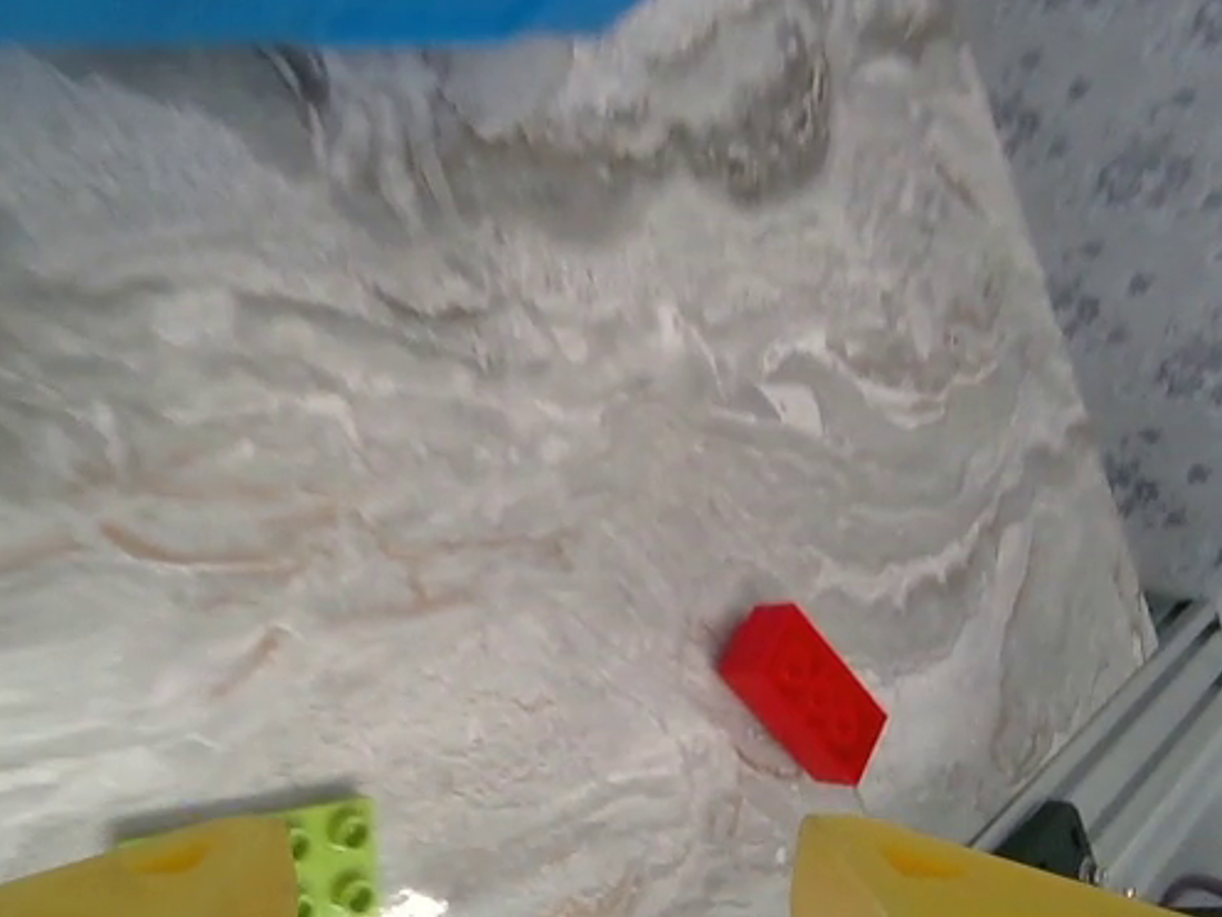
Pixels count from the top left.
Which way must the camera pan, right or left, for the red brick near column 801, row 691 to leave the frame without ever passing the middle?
left
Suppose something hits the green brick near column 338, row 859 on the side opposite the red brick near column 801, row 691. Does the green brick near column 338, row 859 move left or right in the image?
right
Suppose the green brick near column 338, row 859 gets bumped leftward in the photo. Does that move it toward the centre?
no
